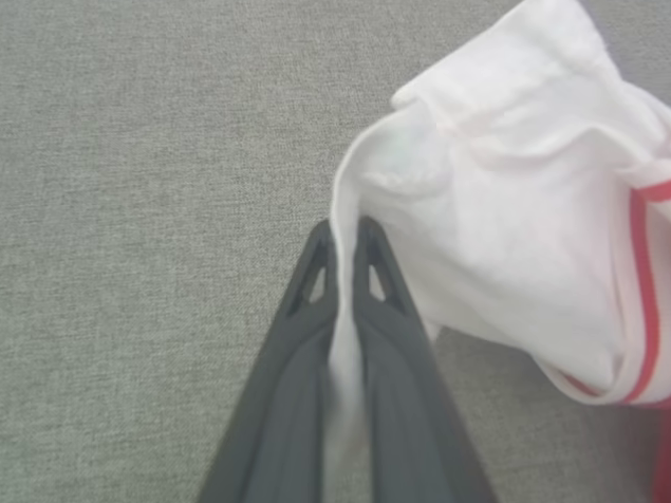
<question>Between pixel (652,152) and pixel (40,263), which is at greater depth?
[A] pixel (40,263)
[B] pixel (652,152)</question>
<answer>A</answer>
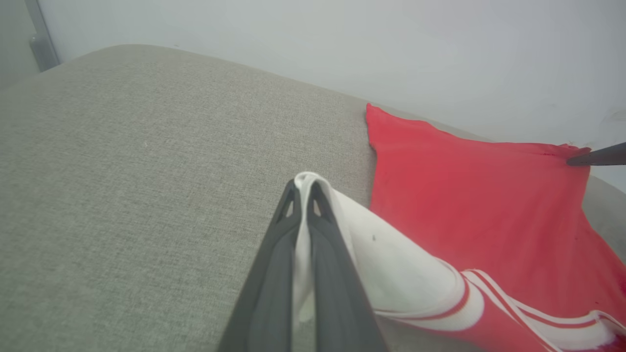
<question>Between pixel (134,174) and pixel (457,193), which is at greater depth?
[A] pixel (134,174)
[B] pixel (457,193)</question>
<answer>B</answer>
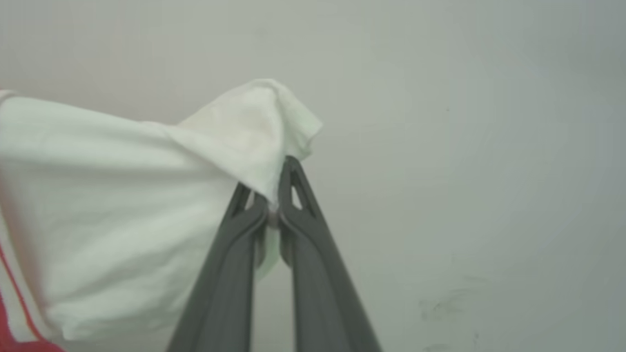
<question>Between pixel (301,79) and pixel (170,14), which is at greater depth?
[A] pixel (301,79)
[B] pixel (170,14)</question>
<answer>A</answer>
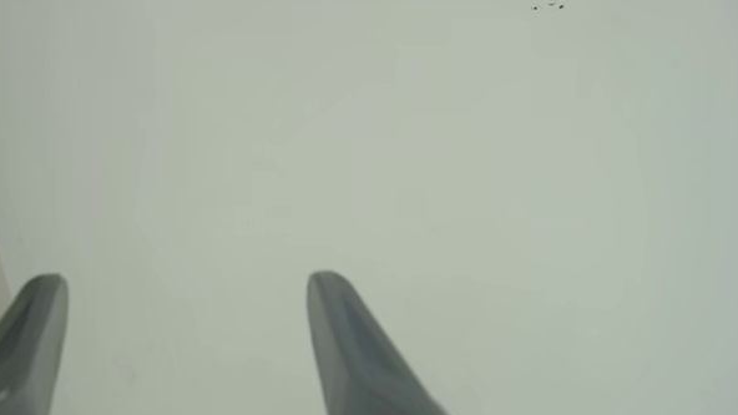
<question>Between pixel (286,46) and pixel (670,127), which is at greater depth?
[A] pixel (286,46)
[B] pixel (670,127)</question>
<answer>B</answer>
